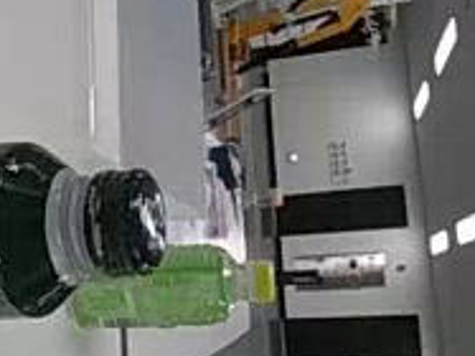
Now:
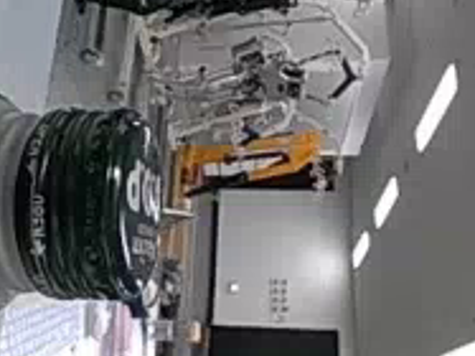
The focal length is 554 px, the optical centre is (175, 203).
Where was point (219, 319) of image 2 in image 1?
[283, 189]
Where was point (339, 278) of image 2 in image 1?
[400, 133]
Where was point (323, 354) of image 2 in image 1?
[391, 209]
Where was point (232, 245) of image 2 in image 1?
[288, 115]
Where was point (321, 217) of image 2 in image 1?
[377, 73]
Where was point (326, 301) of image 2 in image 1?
[389, 158]
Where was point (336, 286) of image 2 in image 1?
[398, 141]
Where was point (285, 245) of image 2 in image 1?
[342, 107]
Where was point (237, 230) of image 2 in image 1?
[291, 100]
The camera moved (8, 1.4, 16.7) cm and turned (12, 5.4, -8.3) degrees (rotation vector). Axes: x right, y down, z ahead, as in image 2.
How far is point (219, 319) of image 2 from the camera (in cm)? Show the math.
In image 1: (283, 189)
Lens distortion: small
Without the rotation = (283, 189) rotated by (-12, -5.4, 8.3) degrees = (224, 317)
Parallax in x = 224 - 219 = 5 px, too small to triangulate
Depth: about 720.9 cm
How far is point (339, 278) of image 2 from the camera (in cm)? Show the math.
In image 1: (400, 133)
Lens distortion: small
Without the rotation = (400, 133) rotated by (-12, -5.4, 8.3) degrees = (341, 278)
Parallax in x = 341 - 339 = 2 px, too small to triangulate
Depth: about 722.5 cm
